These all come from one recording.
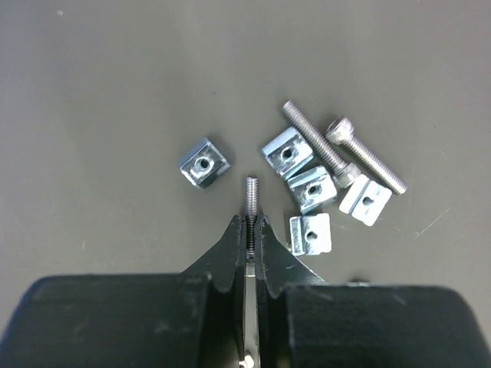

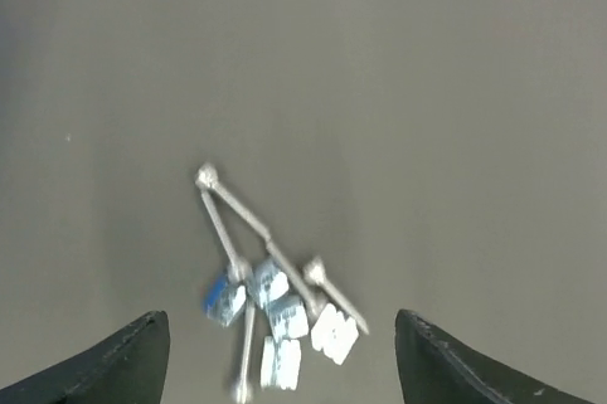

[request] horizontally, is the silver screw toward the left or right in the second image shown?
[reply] left
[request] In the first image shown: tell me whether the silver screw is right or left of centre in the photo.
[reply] right
